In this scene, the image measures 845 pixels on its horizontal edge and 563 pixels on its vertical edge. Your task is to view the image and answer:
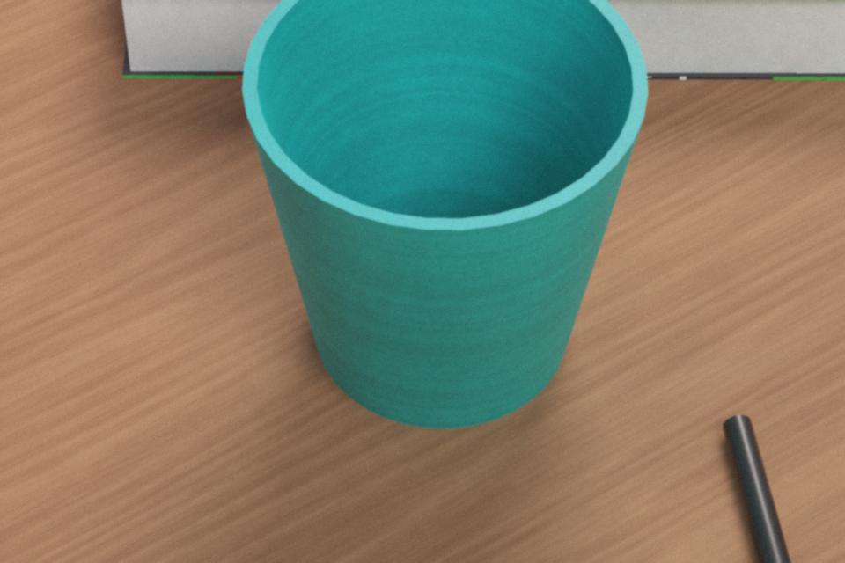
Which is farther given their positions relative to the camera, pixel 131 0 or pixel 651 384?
pixel 131 0

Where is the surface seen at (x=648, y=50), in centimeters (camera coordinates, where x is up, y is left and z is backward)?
(5.8, -5.7, -61.2)

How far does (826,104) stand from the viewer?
613 millimetres

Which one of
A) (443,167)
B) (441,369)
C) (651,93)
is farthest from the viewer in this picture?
(651,93)

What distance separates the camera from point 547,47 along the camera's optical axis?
534 millimetres

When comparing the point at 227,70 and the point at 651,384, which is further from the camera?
the point at 227,70

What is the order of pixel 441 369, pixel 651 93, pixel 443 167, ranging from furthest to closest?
pixel 651 93 → pixel 443 167 → pixel 441 369

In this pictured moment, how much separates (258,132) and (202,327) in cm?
8.5

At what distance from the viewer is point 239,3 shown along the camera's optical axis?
60.0 cm

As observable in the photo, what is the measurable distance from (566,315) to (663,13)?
108 mm

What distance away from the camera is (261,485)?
536mm

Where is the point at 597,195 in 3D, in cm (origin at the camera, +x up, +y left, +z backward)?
(1.7, -3.5, -49.0)

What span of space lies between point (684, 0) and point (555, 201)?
0.14 m

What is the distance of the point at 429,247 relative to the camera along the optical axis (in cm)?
48.1

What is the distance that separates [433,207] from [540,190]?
0.096 feet

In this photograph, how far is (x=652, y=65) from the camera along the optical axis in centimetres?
61.6

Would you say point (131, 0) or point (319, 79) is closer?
point (319, 79)

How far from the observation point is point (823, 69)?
61.8 cm

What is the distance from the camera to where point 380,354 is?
1.716 feet

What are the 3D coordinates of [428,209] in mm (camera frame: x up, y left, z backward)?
(17, -1, -574)

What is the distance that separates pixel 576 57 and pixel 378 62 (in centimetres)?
4.6

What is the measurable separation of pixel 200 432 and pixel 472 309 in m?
0.08

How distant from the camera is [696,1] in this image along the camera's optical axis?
0.60 meters
